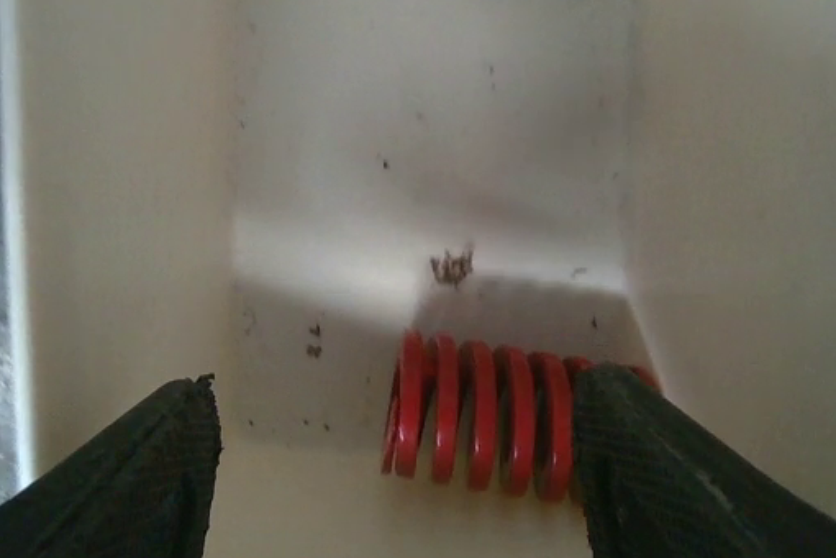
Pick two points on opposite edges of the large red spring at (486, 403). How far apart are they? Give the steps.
Actual size ~ 2.9 cm
Edge pixels: (472, 489), (496, 348)
Size in the image = sqrt((496 - 472)**2 + (489 - 348)**2) = 143 px
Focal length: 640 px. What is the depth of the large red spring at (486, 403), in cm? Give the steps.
Depth = focal length * actual size / size in the image = 640 * 2.9 / 143 = 13.0 cm
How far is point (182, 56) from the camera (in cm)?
12.3
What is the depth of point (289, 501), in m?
0.14
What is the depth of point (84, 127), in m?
0.10
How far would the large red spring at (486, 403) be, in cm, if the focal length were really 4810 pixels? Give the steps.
Depth = focal length * actual size / size in the image = 4810 * 2.9 / 143 = 97.5 cm
